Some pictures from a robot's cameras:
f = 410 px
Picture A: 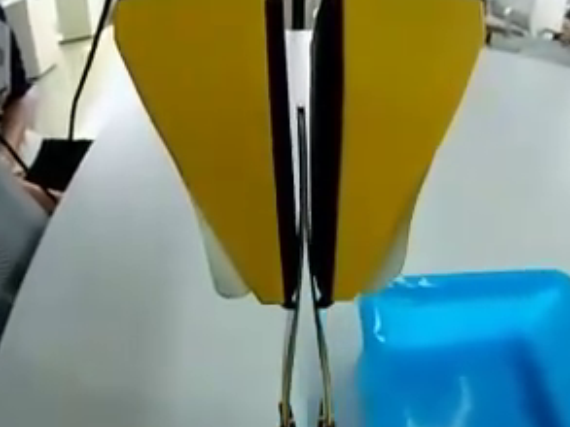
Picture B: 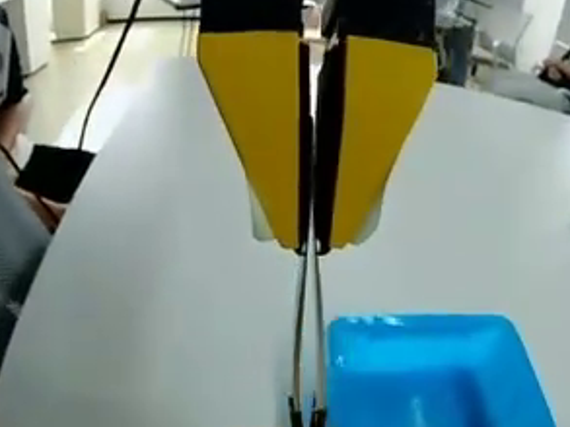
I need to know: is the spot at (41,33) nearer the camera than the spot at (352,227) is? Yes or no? no
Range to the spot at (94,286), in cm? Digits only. 28
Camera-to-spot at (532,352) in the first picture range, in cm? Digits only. 19
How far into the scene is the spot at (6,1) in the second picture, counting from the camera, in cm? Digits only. 221
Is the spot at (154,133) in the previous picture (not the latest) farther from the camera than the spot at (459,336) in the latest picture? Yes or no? yes
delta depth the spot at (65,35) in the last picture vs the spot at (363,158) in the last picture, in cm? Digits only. 326
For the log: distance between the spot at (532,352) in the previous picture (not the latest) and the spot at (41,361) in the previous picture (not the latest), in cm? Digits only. 28
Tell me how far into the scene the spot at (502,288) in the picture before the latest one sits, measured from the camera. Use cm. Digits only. 18
